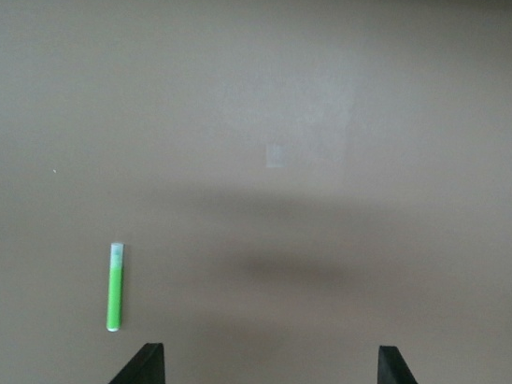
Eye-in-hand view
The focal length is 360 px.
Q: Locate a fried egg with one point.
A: No fried egg in this image
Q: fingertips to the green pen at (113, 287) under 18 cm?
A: No
